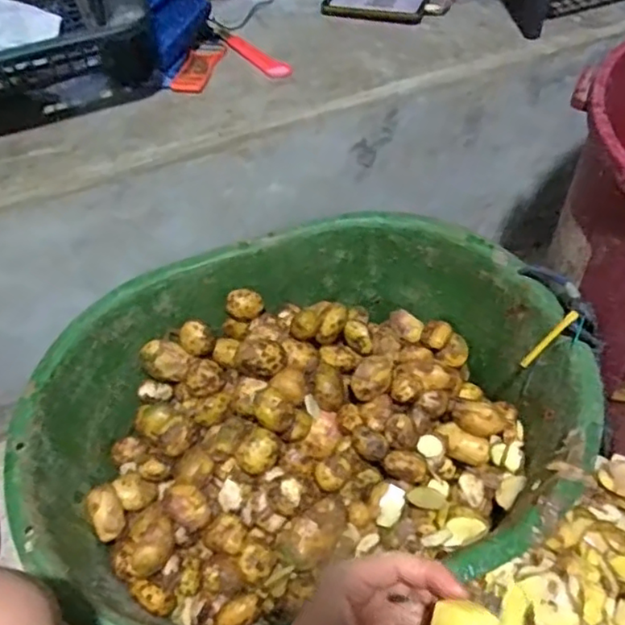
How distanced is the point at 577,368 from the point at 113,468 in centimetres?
65.9

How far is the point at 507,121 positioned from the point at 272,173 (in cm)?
39.0

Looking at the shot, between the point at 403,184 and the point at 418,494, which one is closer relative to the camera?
the point at 418,494

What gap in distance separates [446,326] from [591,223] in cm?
28.5

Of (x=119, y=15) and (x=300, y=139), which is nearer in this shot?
(x=119, y=15)

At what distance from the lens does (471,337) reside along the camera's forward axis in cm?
95.2

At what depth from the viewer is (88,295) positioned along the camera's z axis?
2.984 feet

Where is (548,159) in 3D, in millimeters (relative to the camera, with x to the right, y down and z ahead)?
(419, -271, 1057)

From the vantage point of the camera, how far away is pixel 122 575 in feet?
2.505

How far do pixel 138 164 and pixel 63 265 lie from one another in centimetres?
20.5

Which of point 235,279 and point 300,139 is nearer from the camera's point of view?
point 300,139

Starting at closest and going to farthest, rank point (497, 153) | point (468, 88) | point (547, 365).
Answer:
point (547, 365) < point (468, 88) < point (497, 153)

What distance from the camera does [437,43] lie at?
905mm

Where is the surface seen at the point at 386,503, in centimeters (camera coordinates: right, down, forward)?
(9.5, 24.7, 76.9)

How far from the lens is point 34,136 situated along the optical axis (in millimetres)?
805

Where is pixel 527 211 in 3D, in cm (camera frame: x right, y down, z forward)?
(41.1, -19.3, 114.0)

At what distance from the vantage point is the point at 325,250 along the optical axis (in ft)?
2.988

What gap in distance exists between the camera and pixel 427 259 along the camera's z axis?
90.7 centimetres

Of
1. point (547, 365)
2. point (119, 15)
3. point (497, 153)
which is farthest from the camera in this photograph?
point (497, 153)

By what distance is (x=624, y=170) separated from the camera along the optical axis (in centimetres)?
58.5

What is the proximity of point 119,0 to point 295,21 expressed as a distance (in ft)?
1.161

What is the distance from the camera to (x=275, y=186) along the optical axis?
0.871 metres

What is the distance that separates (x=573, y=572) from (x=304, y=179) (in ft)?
2.037
